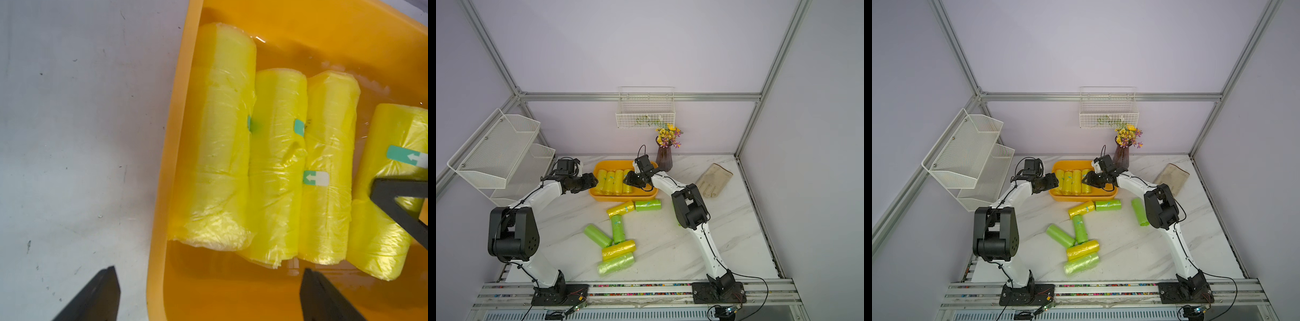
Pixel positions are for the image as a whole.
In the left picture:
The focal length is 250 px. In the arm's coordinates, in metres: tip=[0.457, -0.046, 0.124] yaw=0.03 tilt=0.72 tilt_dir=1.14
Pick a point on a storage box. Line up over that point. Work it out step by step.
Storage box: pixel (329, 6)
Spot straight below the gripper: (174, 239)
Offset right in the picture ≈ 0.109 m
Offset up in the picture ≈ 0.169 m
Picture right, in the arm's axes = (cos(yaw), sin(yaw)) = (cos(0.03), sin(0.03)) = (1.000, 0.030)
Picture up, in the arm's axes = (-sin(yaw), cos(yaw)) = (-0.030, 1.000)
Move = offset right · picture right + offset up · picture up = 0.109 · (1.000, 0.030) + 0.169 · (-0.030, 1.000) = (0.104, 0.172) m
Target = tip + move = (0.457, -0.046) + (0.104, 0.172) = (0.561, 0.126) m
Length of the move = √(0.104² + 0.172²) = 0.201 m
Lined up before the move (within 0.02 m)? 0.201 ≥ 0.02, so no
